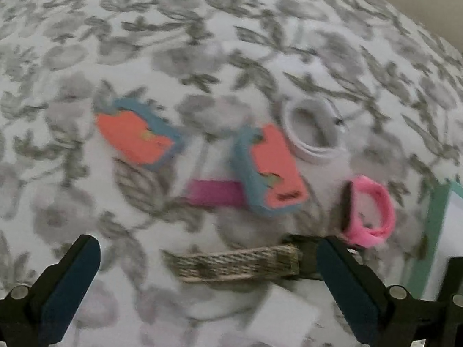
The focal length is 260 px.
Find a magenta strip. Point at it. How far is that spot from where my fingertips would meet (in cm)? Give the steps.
Where the fingertips would meet: at (205, 231), depth ≈ 13.1 cm
Magenta strip: at (214, 193), depth ≈ 19.3 cm
Ahead = object depth − fingertip depth = 19.3 − 13.1 = 6.2 cm
Right of the fingertips ≈ 0.6 cm
Down from the fingertips ≈ -1.2 cm
Total distance = √(ahead² + right² + down²) = √(6.2² + 0.6² + (-1.2)²) = 6.3 cm
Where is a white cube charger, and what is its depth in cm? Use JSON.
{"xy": [282, 323], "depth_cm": 14.4}
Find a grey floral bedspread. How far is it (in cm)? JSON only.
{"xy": [165, 42], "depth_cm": 25.7}
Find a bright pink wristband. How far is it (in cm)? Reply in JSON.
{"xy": [371, 214], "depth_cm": 18.6}
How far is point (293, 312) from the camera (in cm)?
14.6
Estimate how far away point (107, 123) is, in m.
0.205
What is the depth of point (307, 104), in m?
0.210
